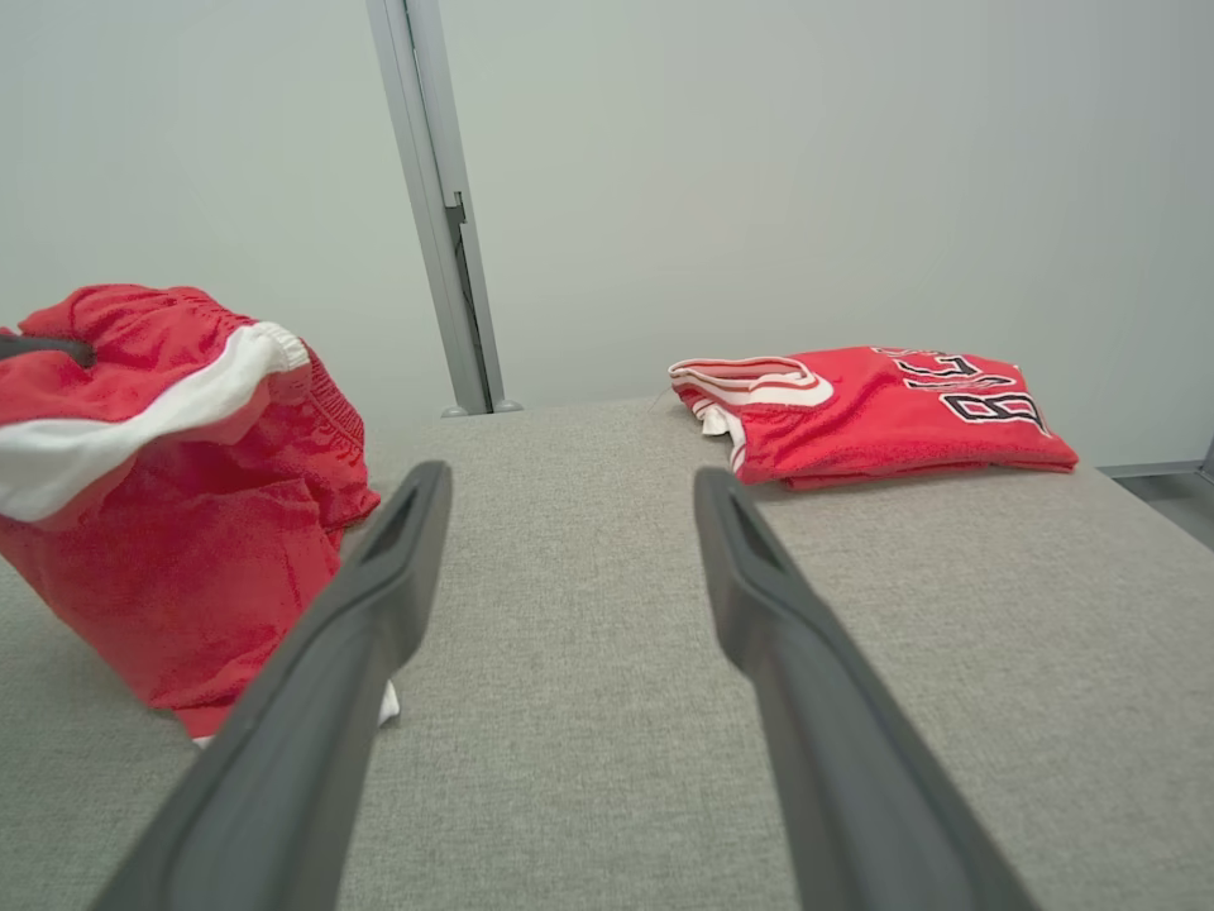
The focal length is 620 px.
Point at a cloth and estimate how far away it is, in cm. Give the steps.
Position in the image: (158, 478)
Edge pixels: (36, 589), (291, 333)
Span in pixels = √((291 − 36)² + (589 − 333)²) = 361 px
Real span ≈ 13.0 cm
Distance = focal length × real span ÷ span in pixels = 620 × 13.0 ÷ 361 = 22.3 cm
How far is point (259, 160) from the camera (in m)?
0.653
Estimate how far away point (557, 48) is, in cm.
60.8
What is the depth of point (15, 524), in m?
0.200
